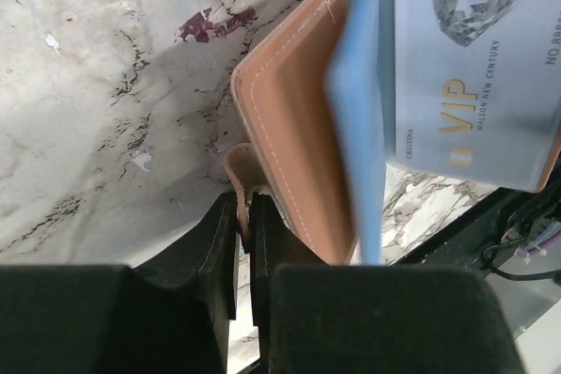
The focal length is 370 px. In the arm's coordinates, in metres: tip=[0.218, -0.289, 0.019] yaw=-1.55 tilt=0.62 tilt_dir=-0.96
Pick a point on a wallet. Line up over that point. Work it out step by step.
Wallet: at (304, 194)
Where the gripper would land: (239, 194)
Error right in the picture ≈ 0.008 m
Error up in the picture ≈ 0.018 m
Picture right, in the arm's axes = (cos(yaw), sin(yaw)) = (cos(-1.55), sin(-1.55)) = (0.021, -1.000)
Picture up, in the arm's axes = (-sin(yaw), cos(yaw)) = (1.000, 0.021)
Move = error right · picture right + error up · picture up = 0.008 · (0.021, -1.000) + 0.018 · (1.000, 0.021) = (0.018, -0.008) m
Target = tip + move = (0.218, -0.289) + (0.018, -0.008) = (0.236, -0.297) m
Length of the move = √(0.018² + (-0.008)²) = 0.01970 m
Lined up before moving (within 0.02 m)? 0.01970 < 0.02, so yes
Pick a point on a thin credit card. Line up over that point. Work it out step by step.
Thin credit card: at (478, 40)
Where the gripper would land: (239, 194)
Error right in the picture ≈ 0.068 m
Error up in the picture ≈ 0.064 m
Picture right, in the arm's axes = (cos(yaw), sin(yaw)) = (cos(-1.55), sin(-1.55)) = (0.021, -1.000)
Picture up, in the arm's axes = (-sin(yaw), cos(yaw)) = (1.000, 0.021)
Move = error right · picture right + error up · picture up = 0.068 · (0.021, -1.000) + 0.064 · (1.000, 0.021) = (0.065, -0.067) m
Target = tip + move = (0.218, -0.289) + (0.065, -0.067) = (0.283, -0.356) m
Length of the move = √(0.065² + (-0.067)²) = 0.093 m
Lined up before moving (within 0.02 m)? 0.093 ≥ 0.02, so no
